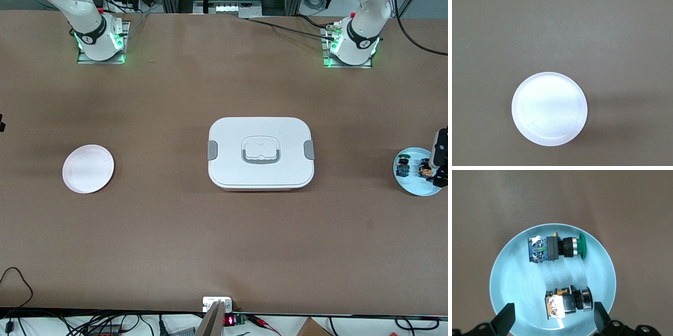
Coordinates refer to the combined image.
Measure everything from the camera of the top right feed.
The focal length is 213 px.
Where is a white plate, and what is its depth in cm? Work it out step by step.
Pixel: (550, 109)
Edge pixels: (515, 92), (583, 126)
Span in pixels = sqrt((583 - 515)^2 + (126 - 92)^2) = 76 px
True span: about 18.5 cm
Distance = focal length * true span / span in pixels = 213 * 18.5 / 76 = 51.8 cm
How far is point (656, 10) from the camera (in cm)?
49.8
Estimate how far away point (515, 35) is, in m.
0.50
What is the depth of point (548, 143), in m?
0.54
